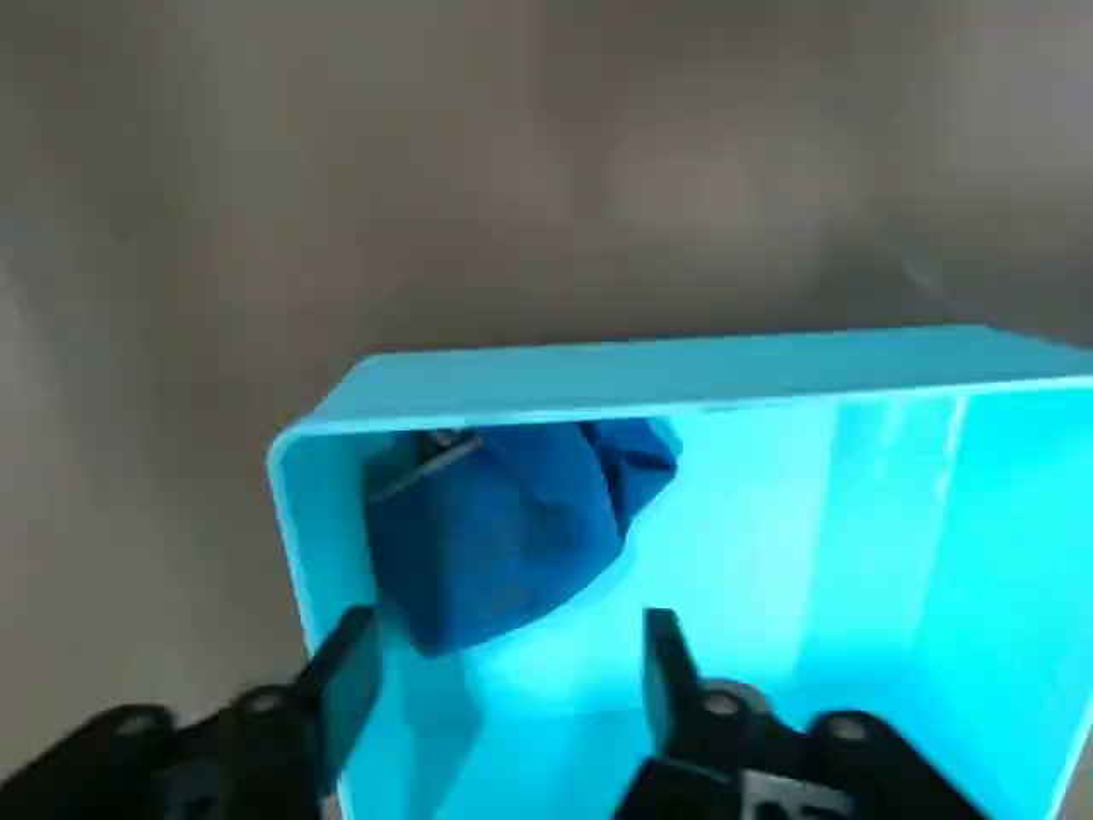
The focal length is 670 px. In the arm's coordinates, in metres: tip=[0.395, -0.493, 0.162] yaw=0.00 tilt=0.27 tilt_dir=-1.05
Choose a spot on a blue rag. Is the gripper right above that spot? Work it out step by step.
Blue rag: at (509, 520)
Where the gripper would land: (490, 426)
Offset right in the image ≈ 0.007 m
Offset up in the image ≈ -0.049 m
Image right, in the arm's axes = (cos(yaw), sin(yaw)) = (cos(0.00), sin(0.00)) = (1.000, 0.000)
Image up, in the arm's axes = (-sin(yaw), cos(yaw)) = (0.000, 1.000)
Move = offset right · image right + offset up · image up = 0.007 · (1.000, 0.000) + (-0.049) · (0.000, 1.000) = (0.007, -0.049) m
New position = tip + move = (0.395, -0.493) + (0.007, -0.049) = (0.402, -0.542) m
Length of the move = √(0.007² + (-0.049)²) = 0.049 m
Lined up (within 0.02 m)? 0.049 ≥ 0.02, so no
